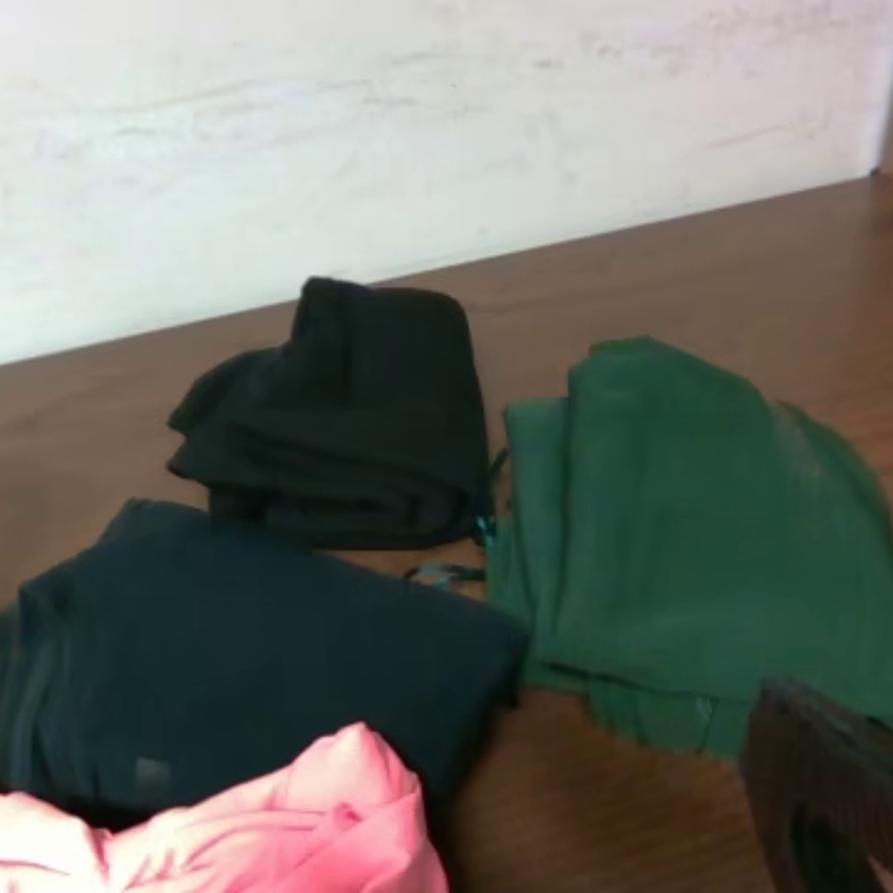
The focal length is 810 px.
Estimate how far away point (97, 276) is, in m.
0.597
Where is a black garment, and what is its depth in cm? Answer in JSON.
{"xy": [333, 450], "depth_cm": 34.2}
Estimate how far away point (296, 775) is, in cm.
22.1
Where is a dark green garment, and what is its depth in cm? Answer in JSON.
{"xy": [695, 569], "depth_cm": 26.3}
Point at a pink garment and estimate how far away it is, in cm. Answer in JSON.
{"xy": [311, 829], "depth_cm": 20.7}
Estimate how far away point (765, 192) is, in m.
0.648
